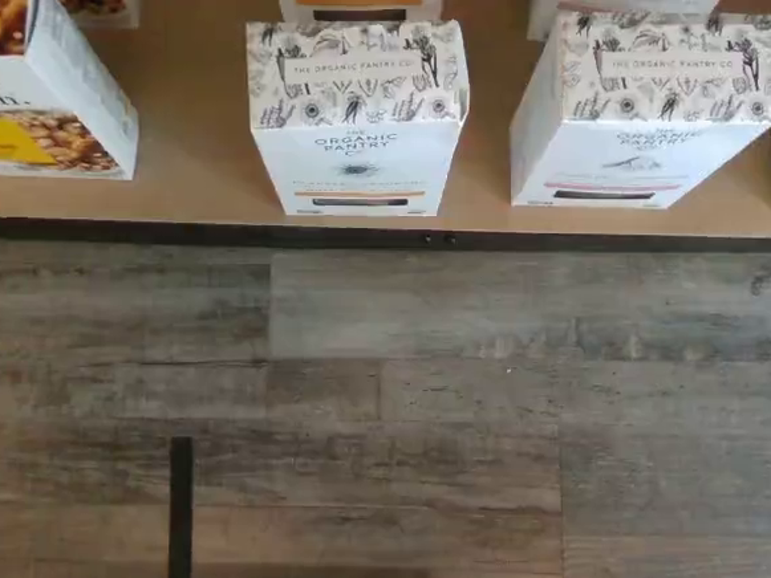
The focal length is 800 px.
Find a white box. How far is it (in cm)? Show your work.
Pixel: (360, 105)
Edge pixels: (250, 120), (464, 118)
Span in the image = sqrt((464 - 250)**2 + (120 - 118)**2) = 214 px
Physical span ~ 12.0 cm
Depth = focal length * physical span / span in the image = 800 * 12.0 / 214 = 44.9 cm
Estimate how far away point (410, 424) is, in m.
0.676
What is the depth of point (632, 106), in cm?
44.9
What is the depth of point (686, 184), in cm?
55.8
